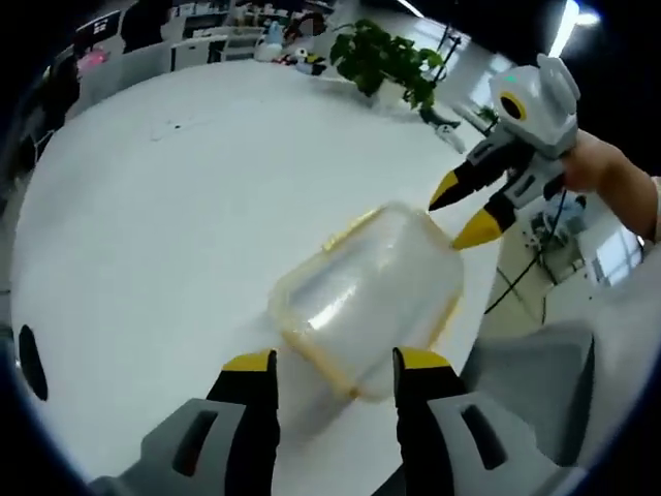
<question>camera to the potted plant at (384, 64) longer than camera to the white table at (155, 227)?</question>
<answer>yes</answer>
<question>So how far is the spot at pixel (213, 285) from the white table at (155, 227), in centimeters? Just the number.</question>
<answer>10.9</answer>
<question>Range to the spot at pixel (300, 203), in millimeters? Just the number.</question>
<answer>273</answer>
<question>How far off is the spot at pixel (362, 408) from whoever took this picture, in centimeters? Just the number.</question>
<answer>16.4</answer>
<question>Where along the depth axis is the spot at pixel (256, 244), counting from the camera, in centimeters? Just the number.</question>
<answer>22.3</answer>
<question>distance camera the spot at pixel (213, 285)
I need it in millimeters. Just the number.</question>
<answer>185</answer>
